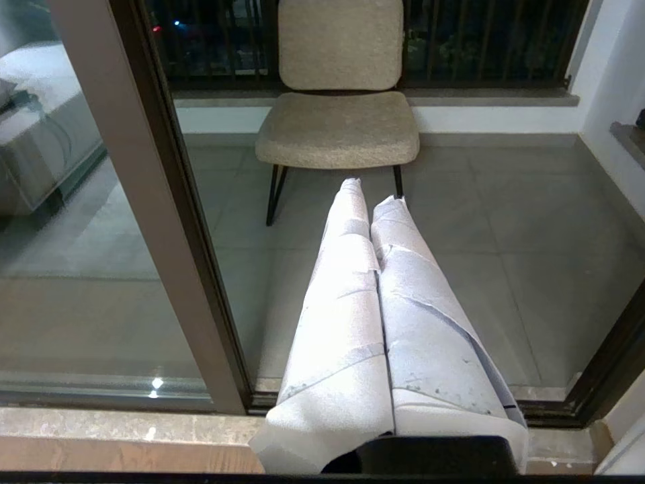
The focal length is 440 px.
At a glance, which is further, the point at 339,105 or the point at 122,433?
the point at 339,105

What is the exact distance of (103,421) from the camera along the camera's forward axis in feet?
4.15

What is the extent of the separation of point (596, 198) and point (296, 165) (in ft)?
4.48

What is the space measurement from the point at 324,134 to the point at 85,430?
129.4cm

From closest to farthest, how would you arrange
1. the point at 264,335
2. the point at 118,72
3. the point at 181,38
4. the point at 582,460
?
1. the point at 118,72
2. the point at 582,460
3. the point at 264,335
4. the point at 181,38

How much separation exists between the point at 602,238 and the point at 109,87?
1874 millimetres

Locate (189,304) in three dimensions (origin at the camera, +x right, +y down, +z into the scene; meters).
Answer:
(-0.289, 0.138, 0.947)

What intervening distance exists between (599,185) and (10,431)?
2.46m

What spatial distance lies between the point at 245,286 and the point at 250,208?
46.9 centimetres

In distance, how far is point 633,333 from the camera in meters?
0.93

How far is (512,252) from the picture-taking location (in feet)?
5.76

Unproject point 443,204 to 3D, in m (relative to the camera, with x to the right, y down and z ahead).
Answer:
(0.548, -0.168, 1.982)

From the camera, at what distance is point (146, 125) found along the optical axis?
0.66 m

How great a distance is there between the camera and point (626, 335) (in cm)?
94.7

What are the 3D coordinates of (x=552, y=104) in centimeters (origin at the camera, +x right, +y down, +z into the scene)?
(116.6, -69.5, 219.6)

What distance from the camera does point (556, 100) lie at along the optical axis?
218.5cm

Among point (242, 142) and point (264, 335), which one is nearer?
point (264, 335)

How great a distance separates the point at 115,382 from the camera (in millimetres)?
1261

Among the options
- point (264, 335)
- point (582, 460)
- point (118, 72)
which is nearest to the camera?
point (118, 72)

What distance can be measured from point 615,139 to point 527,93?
1.544ft

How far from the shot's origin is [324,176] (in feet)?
7.21

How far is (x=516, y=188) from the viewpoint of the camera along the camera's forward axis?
2.02 meters
